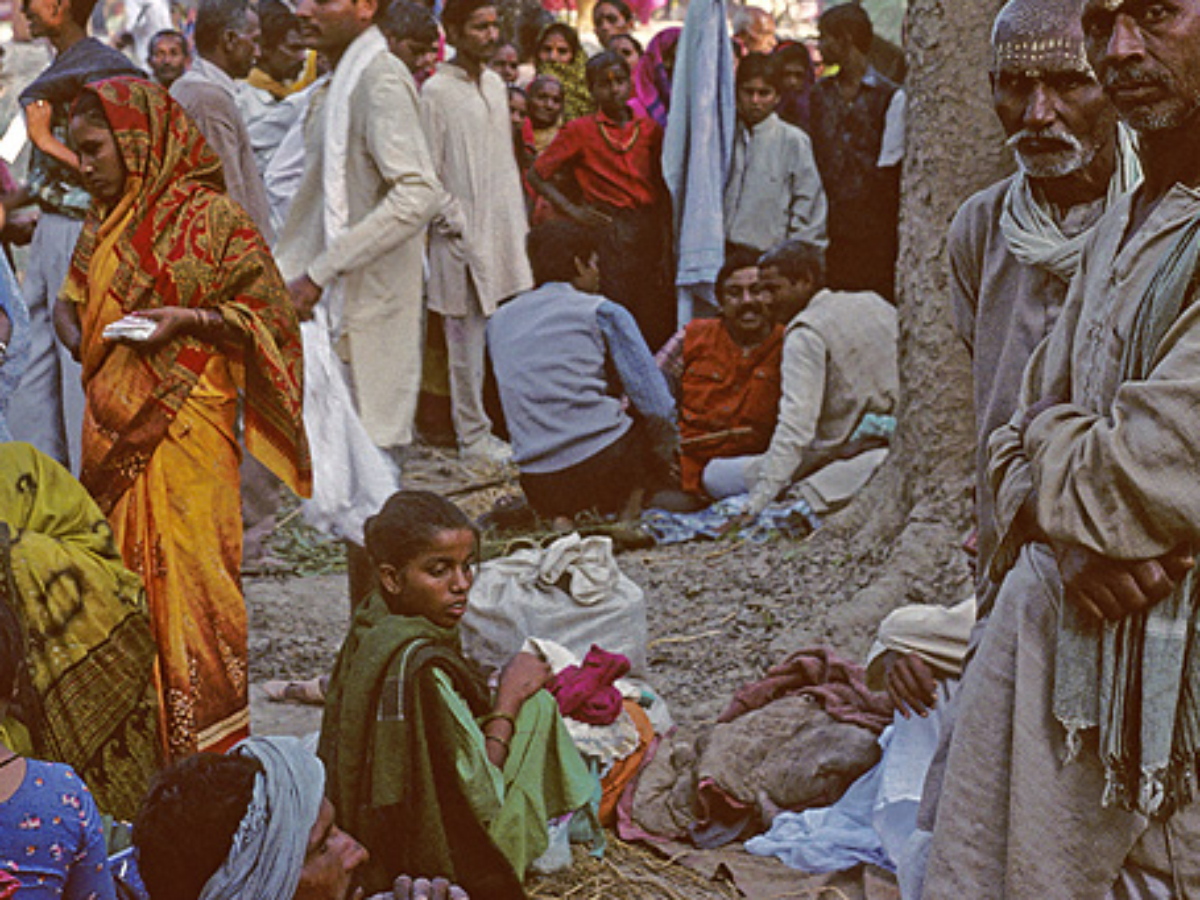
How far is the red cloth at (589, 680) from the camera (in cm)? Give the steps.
Opposite edges: (549, 690), (620, 691)
Physical size ≈ 17.1 cm
Size in pixels = √((620 − 549)² + (691 − 690)²) = 71 px
Focal length ≈ 2130 px
Depth = focal length × physical size ÷ size in pixels = 2130 × 17.1 ÷ 71 = 513.0 cm
